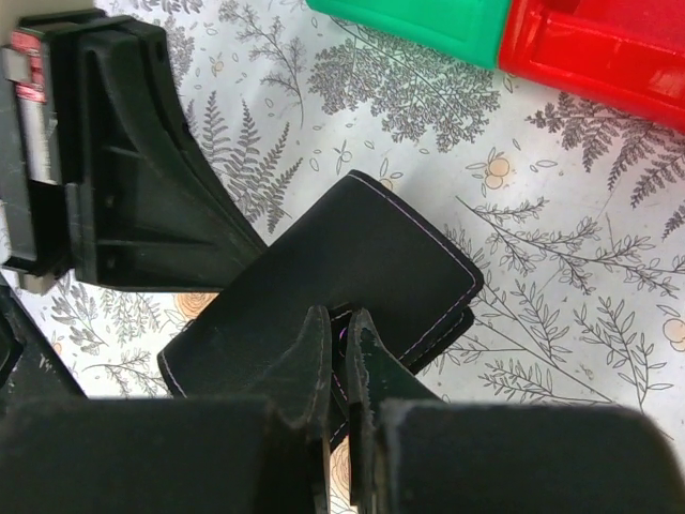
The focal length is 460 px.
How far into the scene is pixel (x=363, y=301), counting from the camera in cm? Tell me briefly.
Roughly 16.1 centimeters from the viewpoint.

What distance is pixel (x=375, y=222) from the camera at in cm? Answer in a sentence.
Its depth is about 16.7 centimeters.

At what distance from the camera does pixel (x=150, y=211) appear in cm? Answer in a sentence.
Pixel (x=150, y=211) sits about 19.2 centimeters away.

